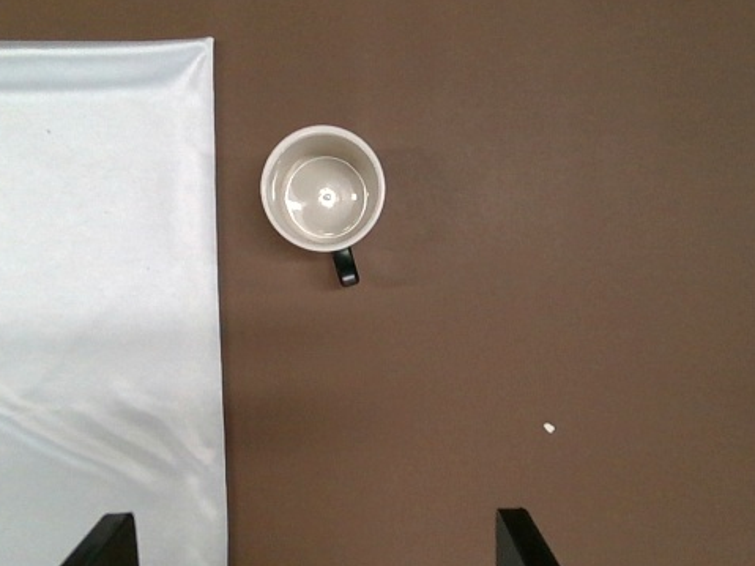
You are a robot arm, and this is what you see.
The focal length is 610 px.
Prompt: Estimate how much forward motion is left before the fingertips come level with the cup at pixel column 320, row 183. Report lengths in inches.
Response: 16 inches or so.

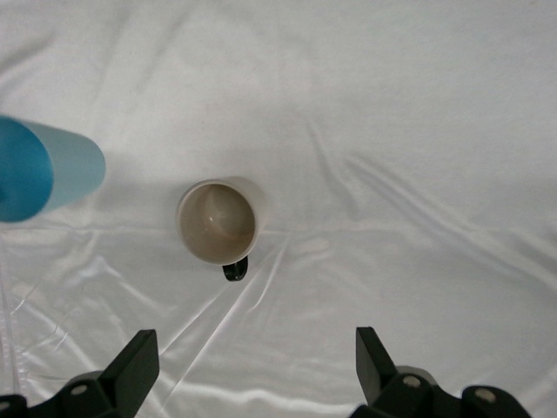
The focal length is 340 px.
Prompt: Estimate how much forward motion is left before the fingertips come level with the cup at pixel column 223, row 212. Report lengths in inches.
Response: 9 inches or so.

